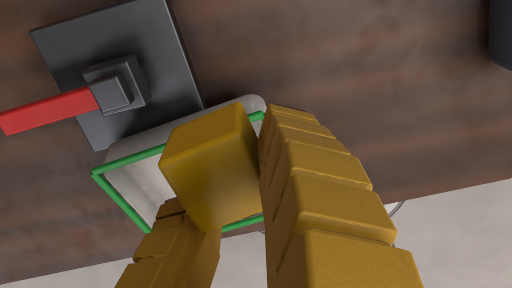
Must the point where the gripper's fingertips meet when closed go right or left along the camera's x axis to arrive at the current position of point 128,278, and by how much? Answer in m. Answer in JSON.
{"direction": "left", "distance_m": 0.041}

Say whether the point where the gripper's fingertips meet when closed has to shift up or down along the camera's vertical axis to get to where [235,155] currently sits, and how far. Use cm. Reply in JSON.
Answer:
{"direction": "up", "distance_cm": 1.7}

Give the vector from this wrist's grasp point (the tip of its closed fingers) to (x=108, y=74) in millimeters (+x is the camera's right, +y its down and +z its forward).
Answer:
(-101, -67, 101)

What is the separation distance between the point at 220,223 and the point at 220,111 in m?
0.038

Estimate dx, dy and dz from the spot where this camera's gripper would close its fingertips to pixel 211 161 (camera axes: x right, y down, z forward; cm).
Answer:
(-1.6, -1.6, -3.2)

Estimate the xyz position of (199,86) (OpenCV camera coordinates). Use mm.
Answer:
(-43, -44, 275)

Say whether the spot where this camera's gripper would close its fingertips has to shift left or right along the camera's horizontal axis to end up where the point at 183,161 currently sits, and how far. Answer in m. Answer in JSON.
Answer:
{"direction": "left", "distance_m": 0.024}

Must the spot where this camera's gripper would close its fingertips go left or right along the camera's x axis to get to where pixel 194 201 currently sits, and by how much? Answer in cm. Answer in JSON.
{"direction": "left", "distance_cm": 2.2}

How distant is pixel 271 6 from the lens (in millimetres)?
258

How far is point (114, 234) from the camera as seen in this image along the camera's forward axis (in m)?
0.356

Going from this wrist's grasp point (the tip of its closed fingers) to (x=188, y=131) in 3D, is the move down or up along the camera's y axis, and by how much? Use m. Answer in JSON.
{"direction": "up", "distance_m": 0.025}

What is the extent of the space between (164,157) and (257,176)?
1.14 inches

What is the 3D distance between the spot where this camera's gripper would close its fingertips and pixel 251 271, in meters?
1.516

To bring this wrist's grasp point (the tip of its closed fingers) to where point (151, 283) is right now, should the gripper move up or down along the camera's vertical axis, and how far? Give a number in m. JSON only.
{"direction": "down", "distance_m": 0.019}

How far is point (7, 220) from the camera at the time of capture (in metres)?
0.348

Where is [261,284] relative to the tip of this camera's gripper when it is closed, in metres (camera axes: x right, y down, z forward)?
(0.022, 0.600, 1.458)

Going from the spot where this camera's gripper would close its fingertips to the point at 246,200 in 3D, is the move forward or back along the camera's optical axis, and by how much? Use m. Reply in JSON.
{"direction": "back", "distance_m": 0.025}

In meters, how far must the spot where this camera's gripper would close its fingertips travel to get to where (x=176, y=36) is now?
0.157

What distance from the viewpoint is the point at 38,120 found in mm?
249

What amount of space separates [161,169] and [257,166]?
0.095ft
